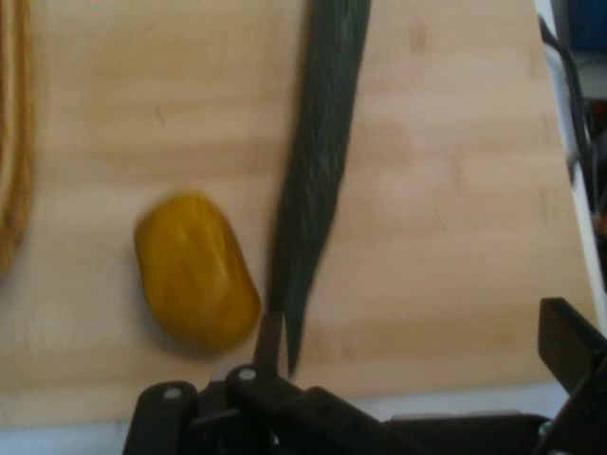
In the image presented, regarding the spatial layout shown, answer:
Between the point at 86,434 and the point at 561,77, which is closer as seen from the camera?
the point at 86,434

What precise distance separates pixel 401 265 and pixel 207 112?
15.9cm

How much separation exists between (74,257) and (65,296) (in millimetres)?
24

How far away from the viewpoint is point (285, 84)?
0.38 metres

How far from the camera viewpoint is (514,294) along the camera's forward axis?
13.79 inches

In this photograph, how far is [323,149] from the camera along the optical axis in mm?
346

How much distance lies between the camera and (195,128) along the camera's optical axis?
0.37 metres

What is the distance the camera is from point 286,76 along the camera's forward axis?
38.0cm

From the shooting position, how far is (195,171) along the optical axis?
1.199 ft

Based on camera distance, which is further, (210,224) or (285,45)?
(285,45)

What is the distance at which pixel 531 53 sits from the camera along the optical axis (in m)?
0.38

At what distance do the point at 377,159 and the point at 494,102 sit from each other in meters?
0.09

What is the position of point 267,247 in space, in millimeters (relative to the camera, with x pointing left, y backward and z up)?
(22, -355, -13)

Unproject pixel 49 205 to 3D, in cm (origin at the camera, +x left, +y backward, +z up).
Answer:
(15.8, -36.0, 1.3)

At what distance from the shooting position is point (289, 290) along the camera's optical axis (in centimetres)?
33.2

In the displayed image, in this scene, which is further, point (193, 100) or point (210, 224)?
point (193, 100)

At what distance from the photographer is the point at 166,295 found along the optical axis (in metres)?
0.31

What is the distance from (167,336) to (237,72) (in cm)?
17.6

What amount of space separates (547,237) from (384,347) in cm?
12.3

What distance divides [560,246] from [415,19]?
176 mm

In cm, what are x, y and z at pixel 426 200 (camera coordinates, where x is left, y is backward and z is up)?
(-7.7, -36.2, 1.7)
